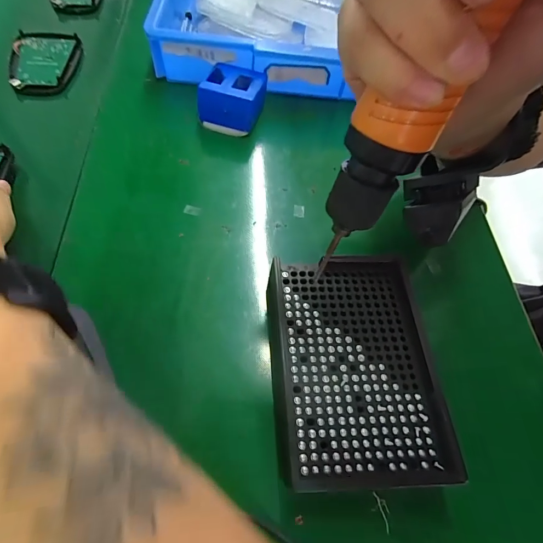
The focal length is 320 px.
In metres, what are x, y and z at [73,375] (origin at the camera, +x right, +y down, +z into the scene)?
(-0.059, 0.031, 0.090)

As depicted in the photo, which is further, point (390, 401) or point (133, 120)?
point (133, 120)

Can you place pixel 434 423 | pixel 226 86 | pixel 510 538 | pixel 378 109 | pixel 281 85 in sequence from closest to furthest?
pixel 378 109
pixel 434 423
pixel 510 538
pixel 226 86
pixel 281 85

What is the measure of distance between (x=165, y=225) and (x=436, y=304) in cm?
28.3

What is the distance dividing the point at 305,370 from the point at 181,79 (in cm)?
31.1

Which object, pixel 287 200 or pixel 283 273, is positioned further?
pixel 287 200

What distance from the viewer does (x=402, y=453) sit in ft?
0.57

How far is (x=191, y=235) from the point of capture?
0.815 ft

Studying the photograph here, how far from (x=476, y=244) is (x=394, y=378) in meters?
0.21

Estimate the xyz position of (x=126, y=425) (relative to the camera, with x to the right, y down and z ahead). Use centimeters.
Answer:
(-3.9, 4.2, 8.1)

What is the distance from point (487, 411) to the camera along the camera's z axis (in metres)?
0.29

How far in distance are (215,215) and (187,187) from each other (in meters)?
0.04

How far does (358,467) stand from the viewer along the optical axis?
0.17m

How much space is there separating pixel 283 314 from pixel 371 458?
0.310 ft

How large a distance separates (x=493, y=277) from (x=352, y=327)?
20.2 centimetres

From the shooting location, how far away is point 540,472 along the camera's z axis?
0.798ft

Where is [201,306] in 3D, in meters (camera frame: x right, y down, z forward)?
(-0.048, 0.025, 0.215)

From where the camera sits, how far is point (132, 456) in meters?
0.07

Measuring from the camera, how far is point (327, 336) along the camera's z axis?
20.5 centimetres

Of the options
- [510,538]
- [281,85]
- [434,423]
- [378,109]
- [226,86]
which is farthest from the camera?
[281,85]

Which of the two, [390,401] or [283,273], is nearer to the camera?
[390,401]

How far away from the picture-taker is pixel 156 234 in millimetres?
243

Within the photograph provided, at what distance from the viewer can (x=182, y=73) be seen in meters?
0.33
